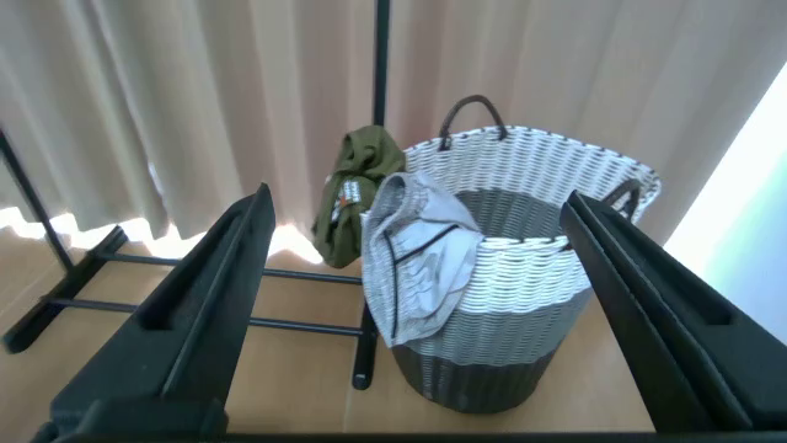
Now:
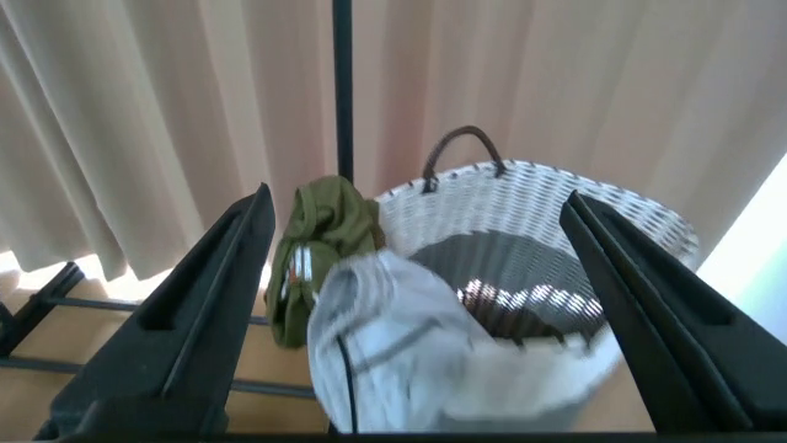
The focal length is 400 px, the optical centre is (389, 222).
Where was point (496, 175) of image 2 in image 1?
[499, 138]
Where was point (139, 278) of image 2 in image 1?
[182, 237]
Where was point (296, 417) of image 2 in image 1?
[327, 348]
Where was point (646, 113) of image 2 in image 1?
[626, 91]
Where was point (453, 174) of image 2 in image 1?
[463, 134]
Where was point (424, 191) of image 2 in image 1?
[440, 148]
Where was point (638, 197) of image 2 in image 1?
[617, 155]
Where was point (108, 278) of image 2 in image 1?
[154, 237]
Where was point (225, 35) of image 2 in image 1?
[273, 18]
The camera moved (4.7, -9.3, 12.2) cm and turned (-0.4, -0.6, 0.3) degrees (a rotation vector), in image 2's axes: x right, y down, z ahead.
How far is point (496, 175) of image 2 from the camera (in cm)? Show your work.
Match in image 1: (499, 138)
Lens distortion: small
With the camera's turn undone = (499, 138) rotated by (0.4, 0.6, -0.3) degrees = (503, 134)
Disparity in y = 134 - 175 = -41 px
Pixels from centre = 134 - 222 = -88 px
Depth = (focal length * move down - pixels from centre * move ahead) / disparity = (400 * (-9.3) - (-88) * 12.2) / (-41) = (-3720 - (-1073.6)) / (-41) = -2646.4 / (-41) = 64.5 cm
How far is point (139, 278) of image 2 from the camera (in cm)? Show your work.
Match in image 1: (182, 237)
Lens distortion: small
With the camera's turn undone = (182, 237) rotated by (0.4, 0.6, -0.3) degrees = (187, 235)
Disparity in x = 187 - 139 = 48 px
Pixels from centre = 187 - 389 = -202 px
Depth = (focal length * move right - pixels from centre * move ahead) / disparity = (400 * 4.7 - (-202) * 12.2) / 48 = (1880 - (-2464.4)) / 48 = 4344.4 / 48 = 90.5 cm
